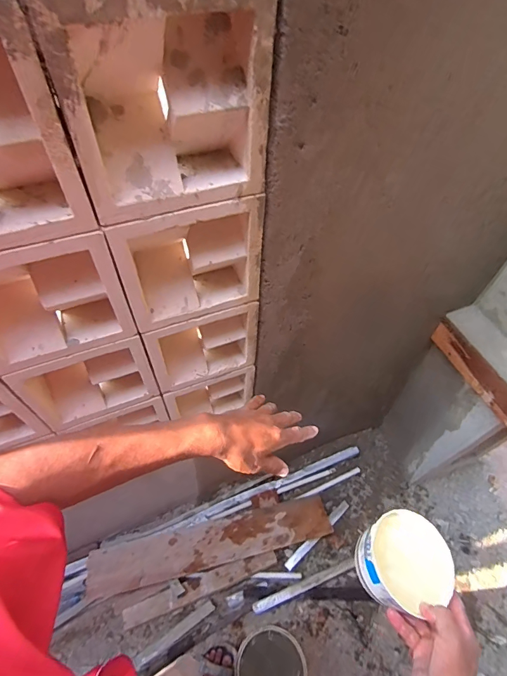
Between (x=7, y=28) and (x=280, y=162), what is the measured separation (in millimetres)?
275

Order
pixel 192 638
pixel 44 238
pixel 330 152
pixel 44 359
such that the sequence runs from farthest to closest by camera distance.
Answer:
pixel 192 638 > pixel 44 359 > pixel 330 152 > pixel 44 238

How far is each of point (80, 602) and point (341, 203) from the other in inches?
50.36

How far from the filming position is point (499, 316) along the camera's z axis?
2.978ft

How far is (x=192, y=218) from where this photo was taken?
462mm

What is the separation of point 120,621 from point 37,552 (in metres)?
1.051

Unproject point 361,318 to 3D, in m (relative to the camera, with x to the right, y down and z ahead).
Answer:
(0.241, -0.043, 0.851)

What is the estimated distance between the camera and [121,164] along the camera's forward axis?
0.410m

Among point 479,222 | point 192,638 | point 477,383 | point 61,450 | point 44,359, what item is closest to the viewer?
point 61,450

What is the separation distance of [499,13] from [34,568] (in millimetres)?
697

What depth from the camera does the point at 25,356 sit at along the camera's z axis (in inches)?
20.89

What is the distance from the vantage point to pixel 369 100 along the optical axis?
1.430 feet

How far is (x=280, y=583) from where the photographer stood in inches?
45.76

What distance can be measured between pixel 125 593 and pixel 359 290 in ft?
3.552

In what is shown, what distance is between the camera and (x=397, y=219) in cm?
62.3

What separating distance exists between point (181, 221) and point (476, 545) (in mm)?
1407

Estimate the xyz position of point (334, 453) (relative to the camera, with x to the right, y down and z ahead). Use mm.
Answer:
(298, 424, 1400)

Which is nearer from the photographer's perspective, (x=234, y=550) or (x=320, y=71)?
(x=320, y=71)

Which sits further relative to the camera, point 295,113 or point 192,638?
point 192,638

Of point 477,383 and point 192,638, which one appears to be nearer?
point 477,383

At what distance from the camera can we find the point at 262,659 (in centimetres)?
97.8

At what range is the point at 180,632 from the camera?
3.612 ft

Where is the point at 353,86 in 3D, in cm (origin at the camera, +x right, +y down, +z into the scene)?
(10.9, -27.3, 41.5)
